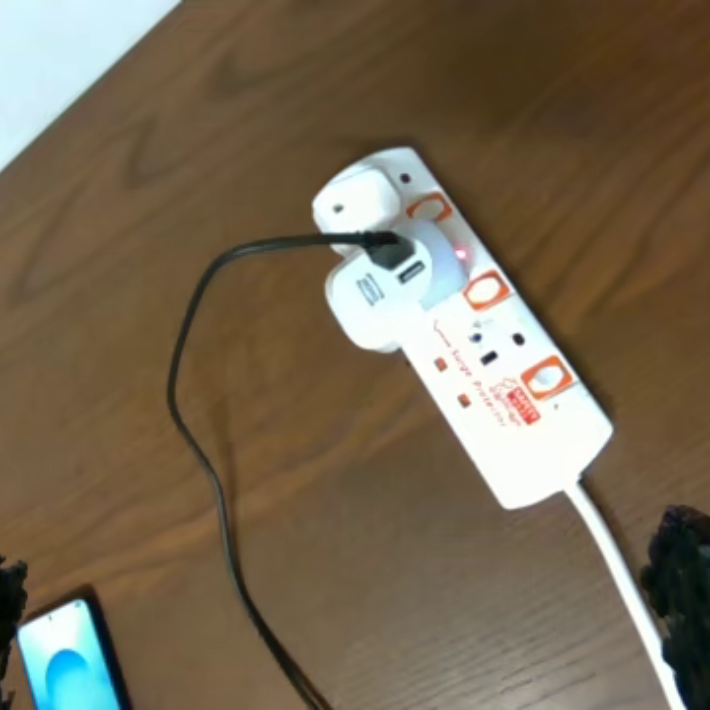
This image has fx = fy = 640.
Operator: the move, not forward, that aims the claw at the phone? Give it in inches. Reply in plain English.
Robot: To face the phone head-on, the hand should translate 6.6 inches left and 11.4 inches down.
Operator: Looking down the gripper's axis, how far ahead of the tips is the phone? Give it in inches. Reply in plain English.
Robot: The approach depth from the fingertips to the phone is about 9.5 inches.
